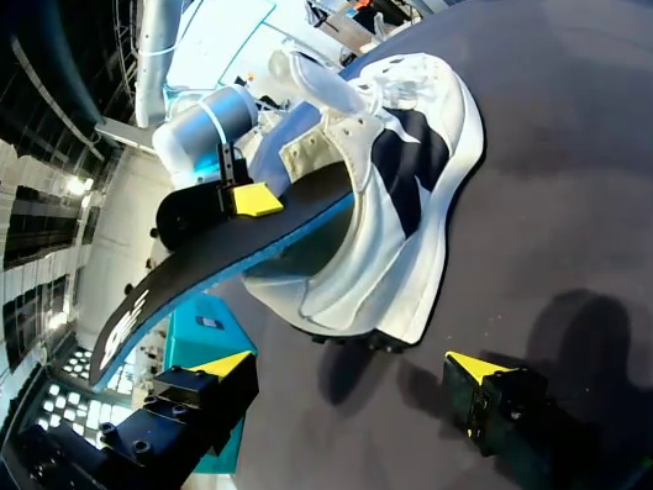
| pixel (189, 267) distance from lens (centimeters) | 12.2 |
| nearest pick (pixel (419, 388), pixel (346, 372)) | pixel (419, 388) |
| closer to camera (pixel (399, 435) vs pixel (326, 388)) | pixel (399, 435) |
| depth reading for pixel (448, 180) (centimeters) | 17.2 |
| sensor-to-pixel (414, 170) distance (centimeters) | 15.6 |
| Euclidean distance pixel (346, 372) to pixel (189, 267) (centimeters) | 17.1 |
